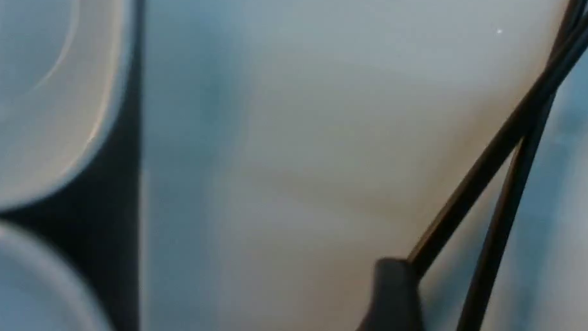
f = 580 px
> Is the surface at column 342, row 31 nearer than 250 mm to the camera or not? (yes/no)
Yes.
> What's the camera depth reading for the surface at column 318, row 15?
171 mm or so.
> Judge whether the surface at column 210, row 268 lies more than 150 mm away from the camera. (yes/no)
Yes.
